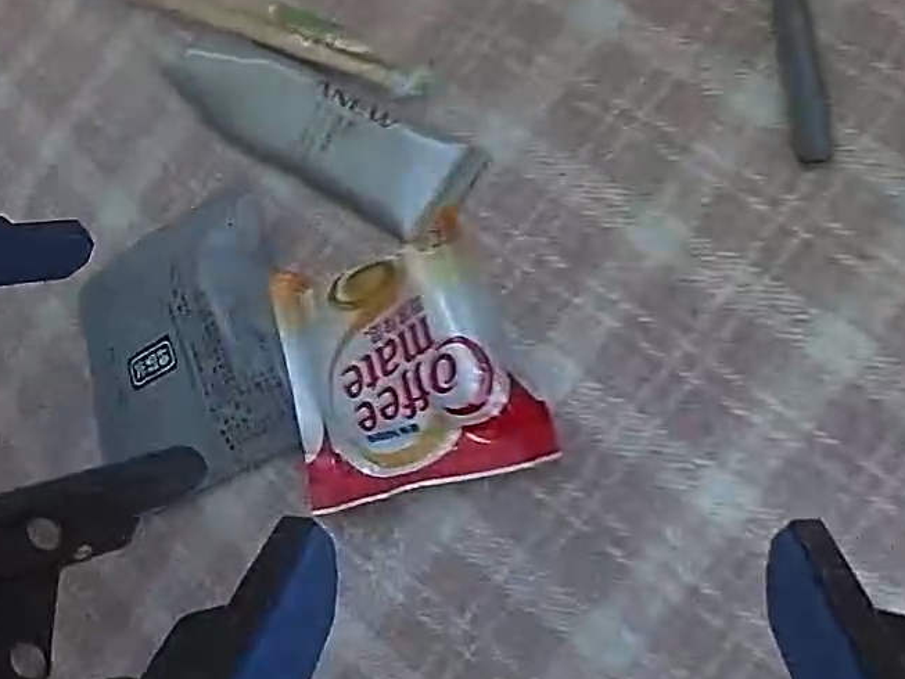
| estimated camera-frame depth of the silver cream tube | 20.8 cm. |
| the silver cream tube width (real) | 2.6 cm. |
